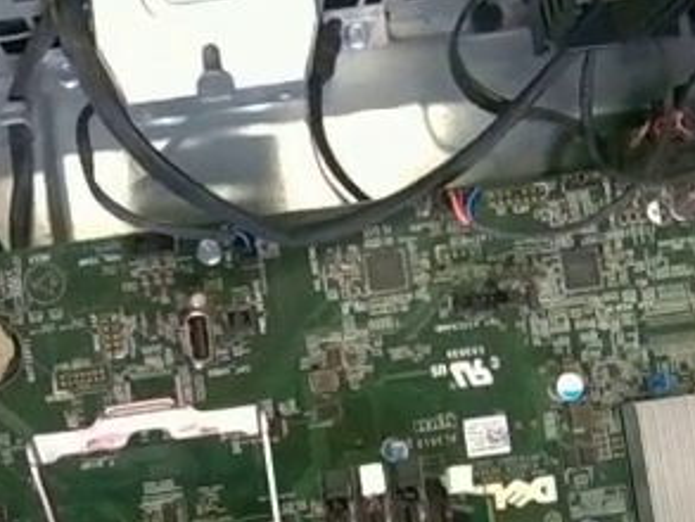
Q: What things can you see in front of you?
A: I can see a green circuit board, black cables, a metal chassis, a metal bracket and part of a ridged grey block.
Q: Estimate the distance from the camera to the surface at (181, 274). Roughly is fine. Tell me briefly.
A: Roughly 28cm.
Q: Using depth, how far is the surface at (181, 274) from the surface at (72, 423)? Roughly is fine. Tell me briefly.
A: The distance is about 6cm.
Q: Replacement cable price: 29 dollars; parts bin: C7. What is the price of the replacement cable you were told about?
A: 29 dollars
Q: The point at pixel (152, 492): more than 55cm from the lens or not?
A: No.
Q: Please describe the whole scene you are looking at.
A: I am looking at the inside of a computer, with a green circuit board filling the lower part of the view. Black cables loop across a shiny metal panel above it. A metal bracket stands at the lower left, and a ridged grey block sits at the lower right.
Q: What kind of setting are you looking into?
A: I am looking into the open metal chassis of a computer.
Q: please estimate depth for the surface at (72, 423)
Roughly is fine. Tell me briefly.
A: That's 27cm.
